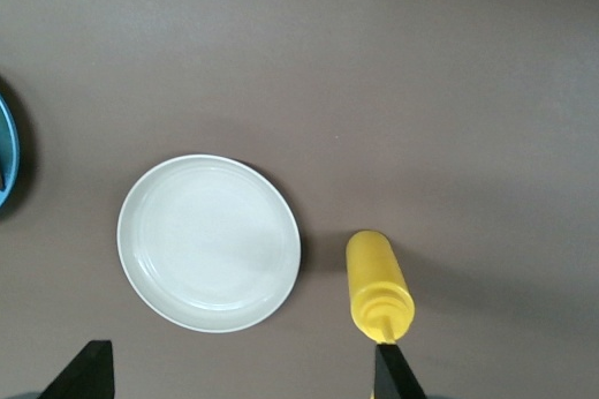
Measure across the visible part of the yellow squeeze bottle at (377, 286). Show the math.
Physical size ≈ 4.6 cm
Endpoints: (350, 298), (402, 277)
Size in the image = √((402 − 350)² + (298 − 277)²) = 56 px
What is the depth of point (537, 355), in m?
0.472
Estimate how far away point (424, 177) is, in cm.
44.6
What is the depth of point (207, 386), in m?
0.536
